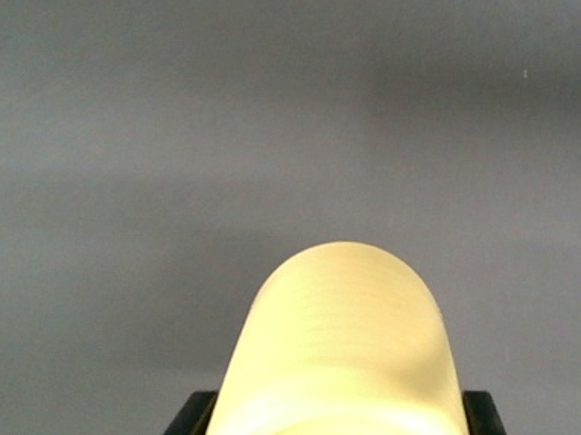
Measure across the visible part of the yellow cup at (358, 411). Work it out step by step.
Physical size ~ 5.3 cm
Endpoints: (215, 411), (463, 411)
Size in pixels = 463 - 215 = 248 px
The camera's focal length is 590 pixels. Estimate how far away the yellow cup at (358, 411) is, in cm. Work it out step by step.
Distance = focal length * physical size / size in pixels = 590 * 5.3 / 248 = 12.6 cm
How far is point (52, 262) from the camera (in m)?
0.351
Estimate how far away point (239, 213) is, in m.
0.345
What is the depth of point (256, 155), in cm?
33.8
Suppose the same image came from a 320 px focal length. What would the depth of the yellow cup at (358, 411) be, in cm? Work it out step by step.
Distance = focal length * physical size / size in pixels = 320 * 5.3 / 248 = 6.8 cm
